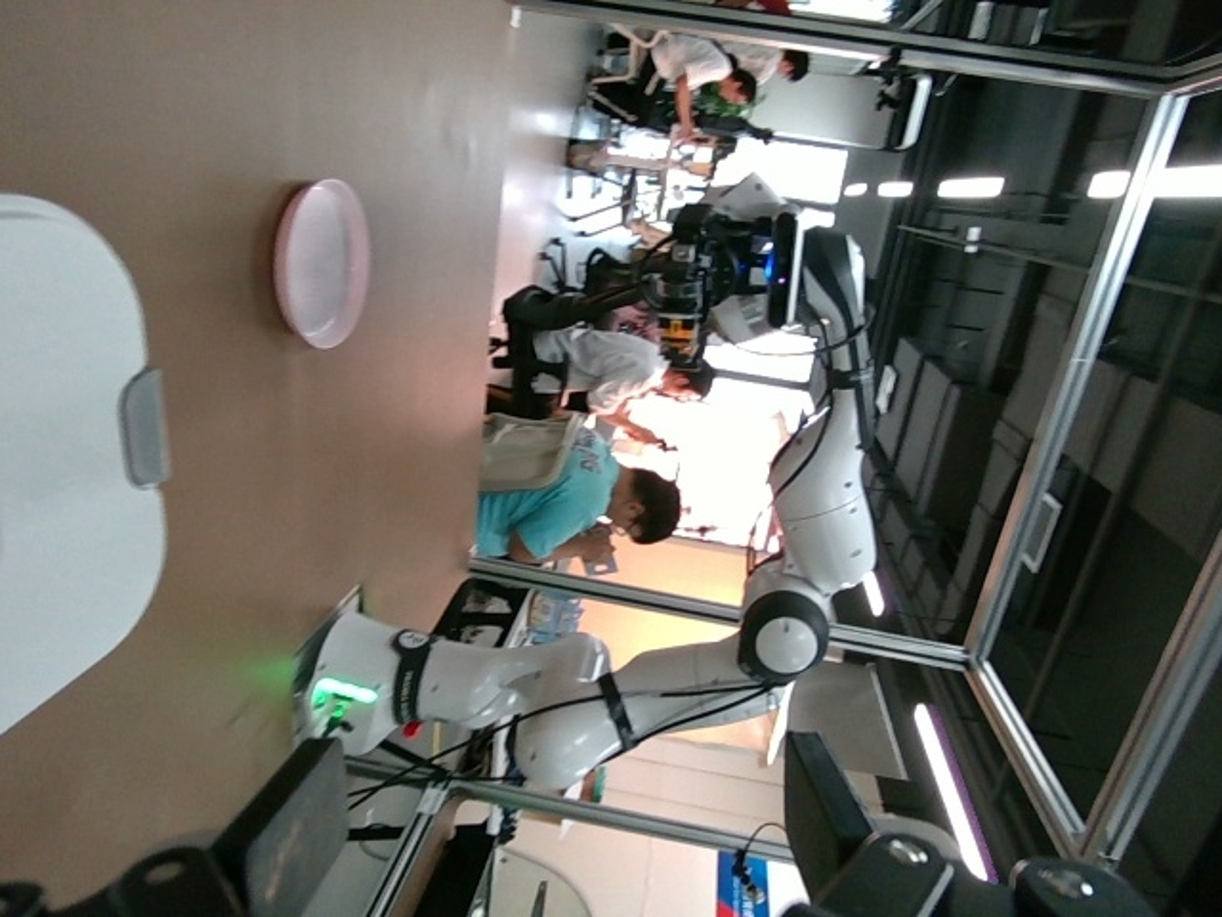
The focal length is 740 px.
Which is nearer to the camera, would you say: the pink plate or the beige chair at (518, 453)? pink plate
